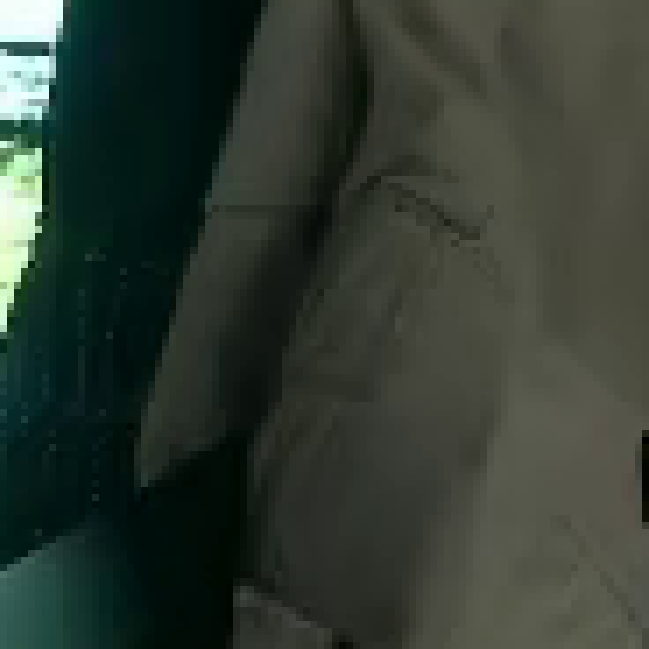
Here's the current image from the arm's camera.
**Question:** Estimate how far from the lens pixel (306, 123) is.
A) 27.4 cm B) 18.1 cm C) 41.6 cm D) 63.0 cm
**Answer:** B

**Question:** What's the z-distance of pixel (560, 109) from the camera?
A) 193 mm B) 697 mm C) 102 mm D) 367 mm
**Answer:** A

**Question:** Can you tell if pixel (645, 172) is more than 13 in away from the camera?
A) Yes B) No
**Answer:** B

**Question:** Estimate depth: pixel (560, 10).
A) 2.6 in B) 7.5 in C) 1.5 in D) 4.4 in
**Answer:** B

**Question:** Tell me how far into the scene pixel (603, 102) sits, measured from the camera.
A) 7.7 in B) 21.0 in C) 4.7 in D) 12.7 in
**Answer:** A

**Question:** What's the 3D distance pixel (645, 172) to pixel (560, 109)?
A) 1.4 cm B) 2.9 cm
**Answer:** A

